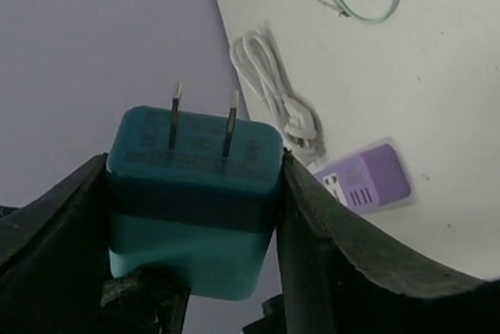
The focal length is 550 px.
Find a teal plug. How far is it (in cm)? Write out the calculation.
Pixel: (194, 185)
Opposite edges: (109, 186), (275, 210)
Apparent size = sqrt((275 - 109)**2 + (210 - 186)**2) = 168 px
Real size ~ 3.8 cm
Depth = focal length * real size / apparent size = 550 * 3.8 / 168 = 12.4 cm
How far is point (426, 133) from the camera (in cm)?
42.3
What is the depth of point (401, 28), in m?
0.415
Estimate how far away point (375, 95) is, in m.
0.478
